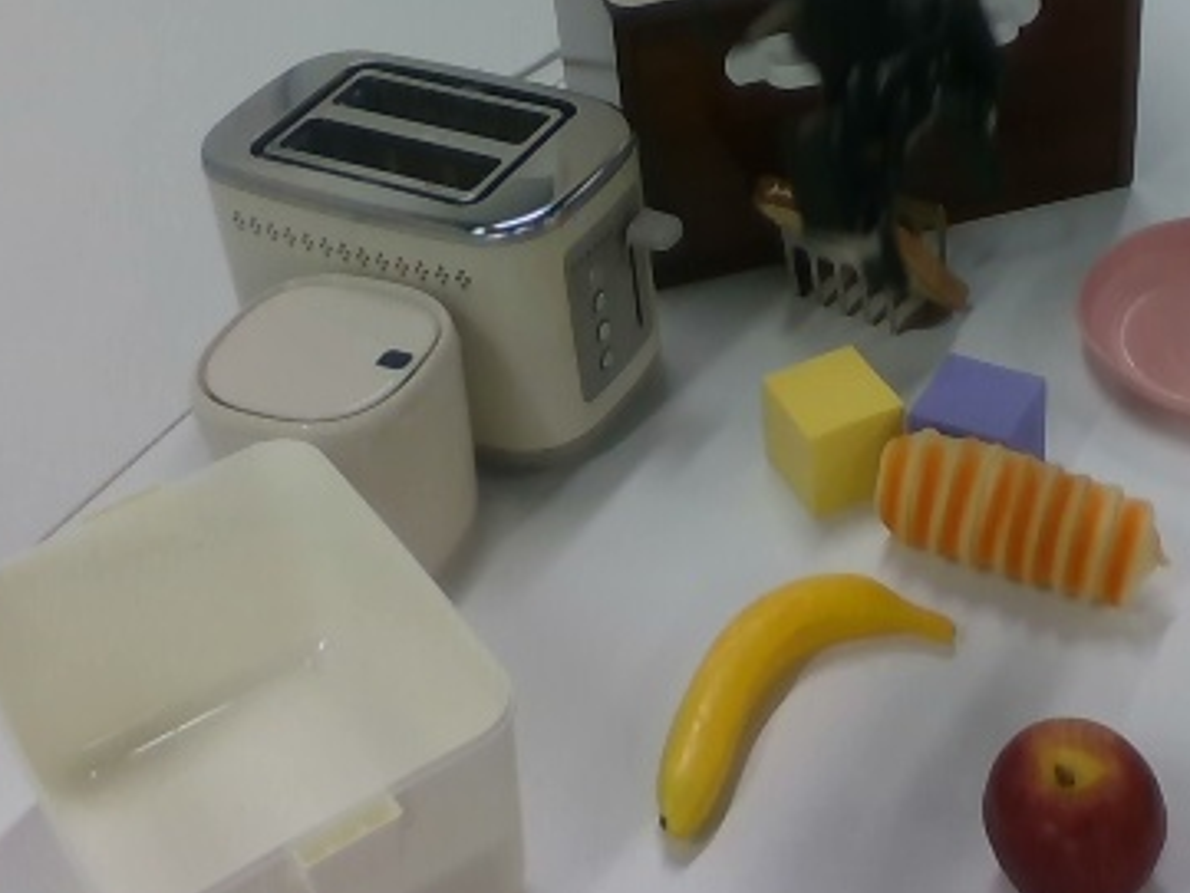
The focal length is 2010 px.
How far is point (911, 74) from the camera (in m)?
0.932
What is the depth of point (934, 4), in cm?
89.8
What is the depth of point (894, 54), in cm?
89.1
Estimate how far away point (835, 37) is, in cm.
89.0
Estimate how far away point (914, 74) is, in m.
0.933
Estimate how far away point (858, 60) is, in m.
0.894
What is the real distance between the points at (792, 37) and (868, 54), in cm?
3.9
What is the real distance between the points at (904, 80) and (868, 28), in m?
0.053
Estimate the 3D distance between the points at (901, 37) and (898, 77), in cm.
3.9
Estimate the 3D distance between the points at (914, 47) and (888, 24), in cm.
1.8
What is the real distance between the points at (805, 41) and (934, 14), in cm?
5.8
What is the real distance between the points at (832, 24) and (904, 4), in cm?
3.3
